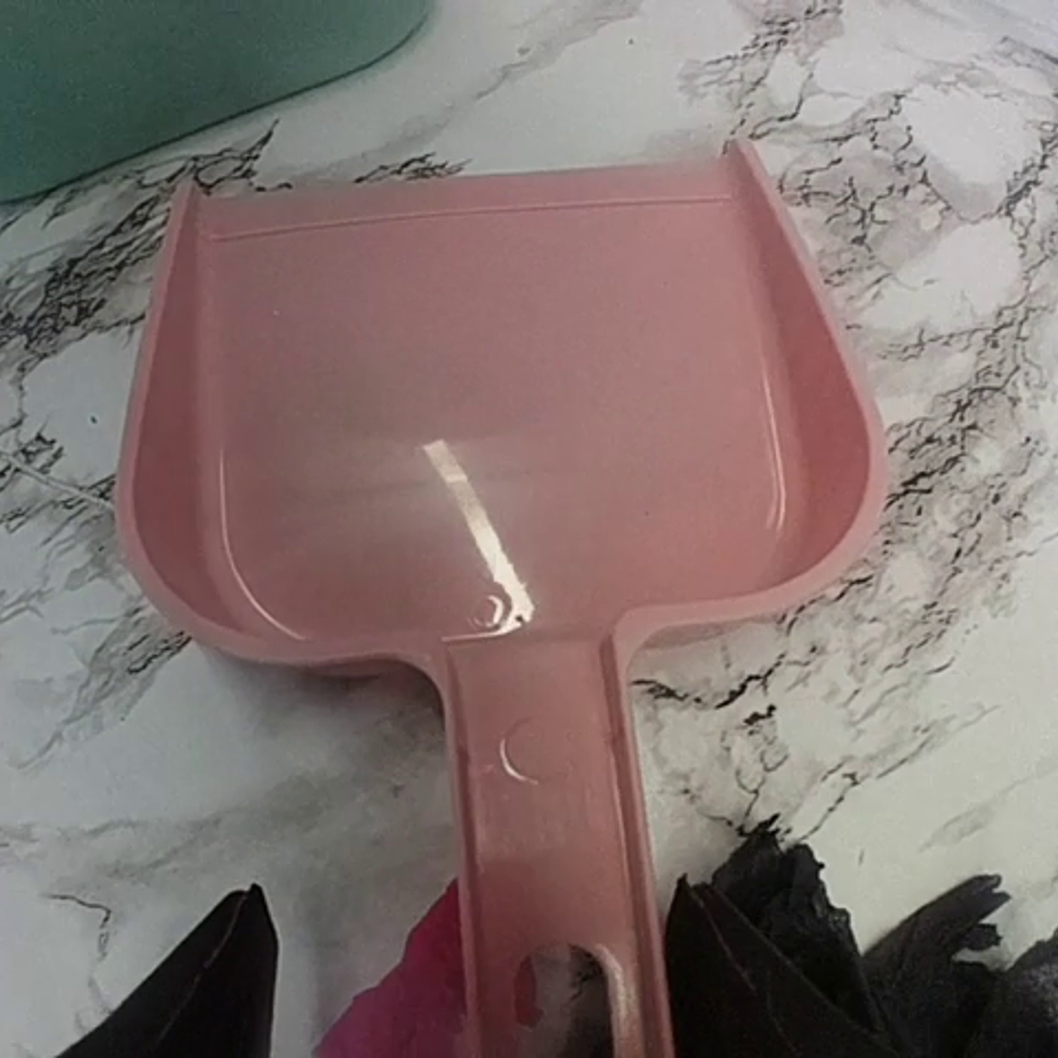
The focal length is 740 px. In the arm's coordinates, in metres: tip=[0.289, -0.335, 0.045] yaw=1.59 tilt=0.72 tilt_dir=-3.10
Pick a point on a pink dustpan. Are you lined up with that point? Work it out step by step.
Pink dustpan: at (490, 430)
Going straight down, the gripper lands at: (470, 930)
Offset right in the image ≈ 0.005 m
Offset up in the image ≈ 0.091 m
Image right, in the arm's axes = (cos(yaw), sin(yaw)) = (cos(1.59), sin(1.59)) = (-0.019, 1.000)
Image up, in the arm's axes = (-sin(yaw), cos(yaw)) = (-1.000, -0.019)
Move = offset right * image right + offset up * image up = 0.005 * (-0.019, 1.000) + 0.091 * (-1.000, -0.019) = (-0.091, 0.003) m
Target = tip + move = (0.289, -0.335) + (-0.091, 0.003) = (0.198, -0.332) m
Distance to move = sqrt((-0.091)^2 + 0.003^2) = 0.091 m
Lined up (within 0.02 m)? 0.091 >= 0.02, so no
